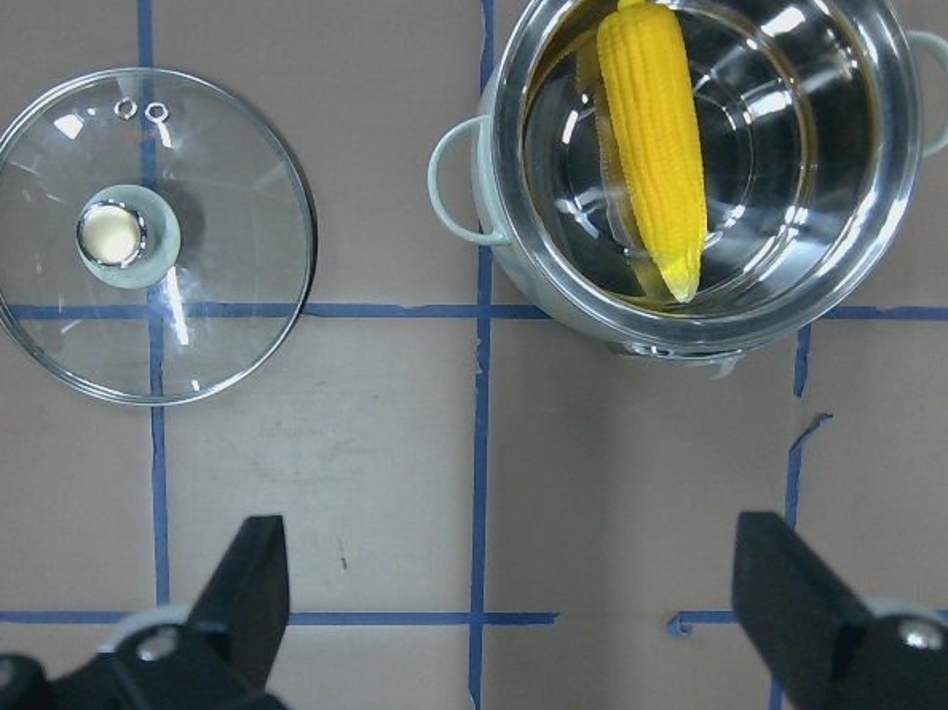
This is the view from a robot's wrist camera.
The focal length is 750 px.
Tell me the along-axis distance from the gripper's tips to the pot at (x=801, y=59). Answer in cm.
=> Looks like 34.1 cm.
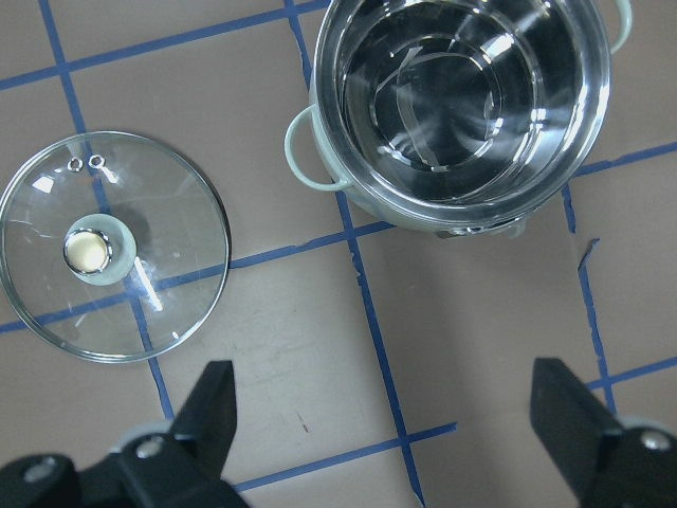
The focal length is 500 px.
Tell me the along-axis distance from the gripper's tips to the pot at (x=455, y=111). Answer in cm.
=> Looks like 36.5 cm.
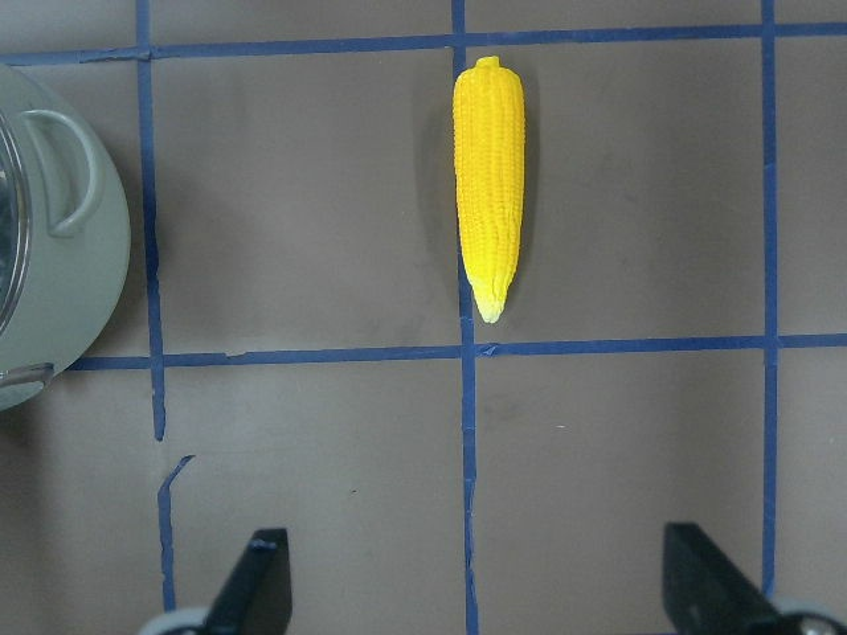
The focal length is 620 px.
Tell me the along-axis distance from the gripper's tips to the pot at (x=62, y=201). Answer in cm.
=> Looks like 21.4 cm.
